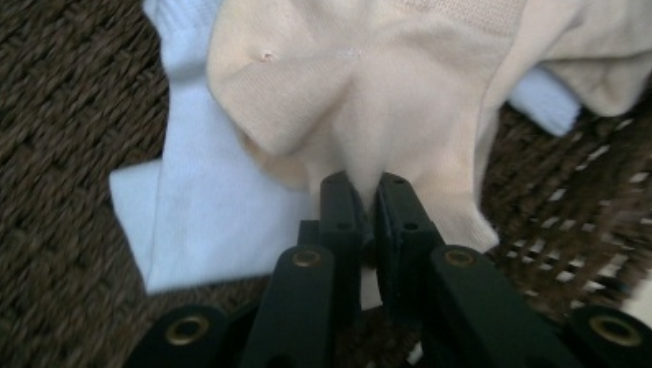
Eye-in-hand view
Distance (the surface at (x=15, y=230), the surface at (x=316, y=63)):
13.0 centimeters
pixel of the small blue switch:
not in frame
estimated depth of the cream sock seen at (x=375, y=89):
9.1 centimeters
